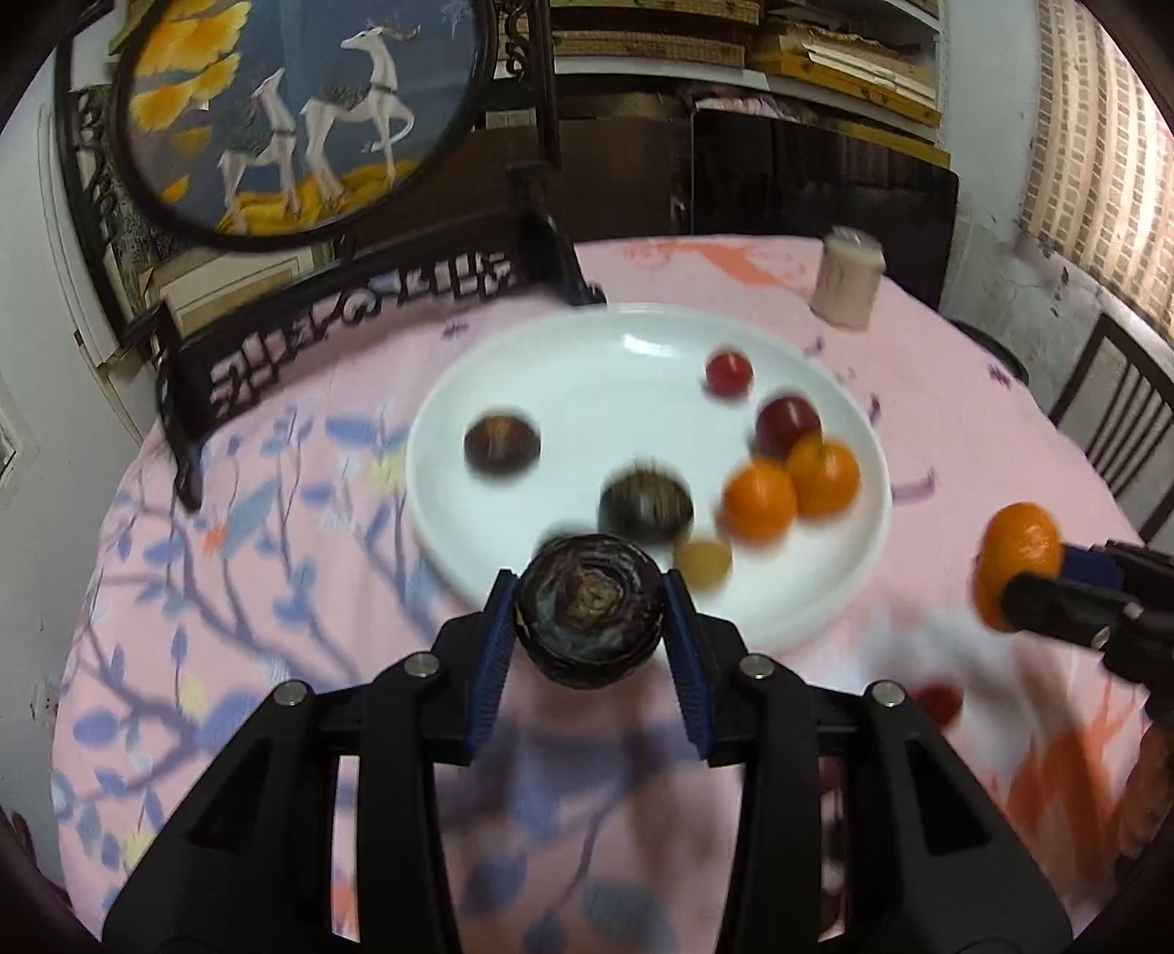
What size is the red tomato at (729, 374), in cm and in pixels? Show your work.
True span: about 3.1 cm
Opposite edges: (729, 349), (729, 398)
Span in the image = 398 - 349 = 49 px
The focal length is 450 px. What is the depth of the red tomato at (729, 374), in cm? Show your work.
Depth = focal length * true span / span in the image = 450 * 3.1 / 49 = 28.5 cm
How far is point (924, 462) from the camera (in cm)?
24.3
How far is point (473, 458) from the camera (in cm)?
22.8
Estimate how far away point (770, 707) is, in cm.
6.3
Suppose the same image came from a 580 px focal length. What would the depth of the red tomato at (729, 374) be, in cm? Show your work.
Depth = focal length * true span / span in the image = 580 * 3.1 / 49 = 36.7 cm
